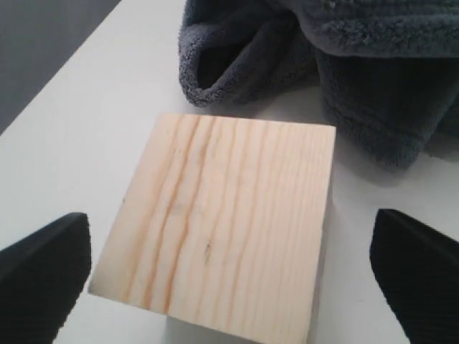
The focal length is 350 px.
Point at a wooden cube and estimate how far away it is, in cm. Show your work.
Position in the image: (229, 216)
Endpoints: (197, 325), (225, 117)
Span in pixels = √((225 - 197)² + (325 - 117)²) = 210 px
Real span ≈ 8.0 cm
Depth = focal length × real span / span in pixels = 350 × 8.0 / 210 = 13.3 cm
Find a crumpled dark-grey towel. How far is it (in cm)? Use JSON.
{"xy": [336, 65], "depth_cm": 19.7}
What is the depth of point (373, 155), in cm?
19.8
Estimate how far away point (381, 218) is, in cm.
11.5
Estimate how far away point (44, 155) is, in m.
0.287
